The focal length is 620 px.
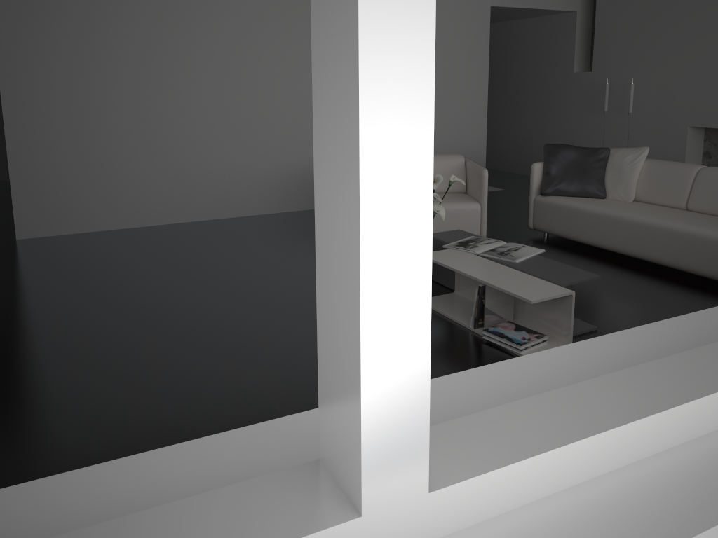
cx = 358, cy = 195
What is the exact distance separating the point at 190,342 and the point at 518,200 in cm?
484

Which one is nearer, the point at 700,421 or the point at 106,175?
the point at 700,421

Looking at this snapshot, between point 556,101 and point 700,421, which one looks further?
point 556,101

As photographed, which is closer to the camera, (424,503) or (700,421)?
(424,503)

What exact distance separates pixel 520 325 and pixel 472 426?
8.95 feet

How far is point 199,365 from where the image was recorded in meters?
3.04

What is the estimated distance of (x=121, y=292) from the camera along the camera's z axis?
4112 mm

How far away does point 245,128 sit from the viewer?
630 cm

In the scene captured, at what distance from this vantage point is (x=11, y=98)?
535 centimetres

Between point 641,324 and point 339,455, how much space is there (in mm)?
3307

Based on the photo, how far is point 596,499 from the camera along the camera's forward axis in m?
0.74

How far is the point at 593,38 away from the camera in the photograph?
8.17 meters

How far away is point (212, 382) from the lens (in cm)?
287

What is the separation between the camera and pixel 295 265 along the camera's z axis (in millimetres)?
4687

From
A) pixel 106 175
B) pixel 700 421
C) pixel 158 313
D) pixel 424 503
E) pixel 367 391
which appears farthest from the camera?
pixel 106 175

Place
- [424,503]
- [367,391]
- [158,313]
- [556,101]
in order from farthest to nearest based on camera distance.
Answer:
[556,101] > [158,313] > [424,503] > [367,391]

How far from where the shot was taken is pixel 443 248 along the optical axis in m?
4.15

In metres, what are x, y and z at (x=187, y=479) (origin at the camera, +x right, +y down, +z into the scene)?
(-0.22, 0.36, 0.78)

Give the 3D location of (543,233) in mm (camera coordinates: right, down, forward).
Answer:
(1679, 353, 5631)

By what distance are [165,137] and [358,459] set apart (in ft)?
18.8

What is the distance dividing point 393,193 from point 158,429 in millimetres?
2272

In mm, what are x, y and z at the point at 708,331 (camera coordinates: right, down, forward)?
(696, 273, 1230)

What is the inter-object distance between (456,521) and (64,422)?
2337 mm
